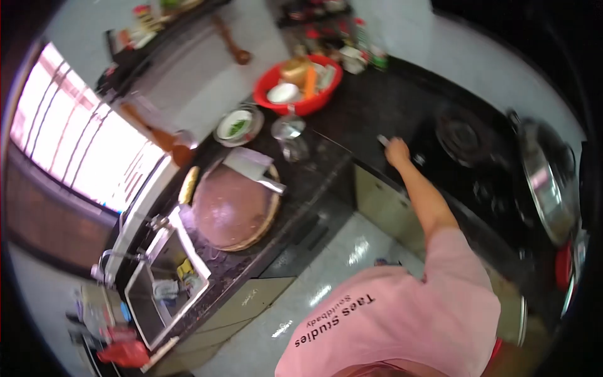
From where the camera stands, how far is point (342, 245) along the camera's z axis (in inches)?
49.37

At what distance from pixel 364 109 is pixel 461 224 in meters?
0.575

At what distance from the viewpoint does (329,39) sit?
2.391 feet

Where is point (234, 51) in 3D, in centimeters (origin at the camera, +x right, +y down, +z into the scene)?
(-26.7, -55.4, 63.2)

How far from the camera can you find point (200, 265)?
623 mm

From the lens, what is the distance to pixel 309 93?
712mm

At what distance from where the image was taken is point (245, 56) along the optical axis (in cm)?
66.8

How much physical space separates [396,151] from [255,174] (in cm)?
46.9

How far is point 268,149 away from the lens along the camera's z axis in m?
0.760

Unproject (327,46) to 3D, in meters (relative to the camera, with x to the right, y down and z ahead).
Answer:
(0.139, -0.682, 0.766)

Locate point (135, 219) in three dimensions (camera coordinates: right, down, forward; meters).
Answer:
(-0.801, 0.170, 0.690)

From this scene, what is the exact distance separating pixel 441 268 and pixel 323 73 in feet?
2.674

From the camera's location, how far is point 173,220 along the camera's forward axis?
77.5cm

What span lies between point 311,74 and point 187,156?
0.619 meters

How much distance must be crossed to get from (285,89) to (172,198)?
0.707m

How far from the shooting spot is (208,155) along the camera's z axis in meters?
0.781

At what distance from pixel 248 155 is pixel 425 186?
600 millimetres

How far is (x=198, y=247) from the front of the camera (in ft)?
2.182
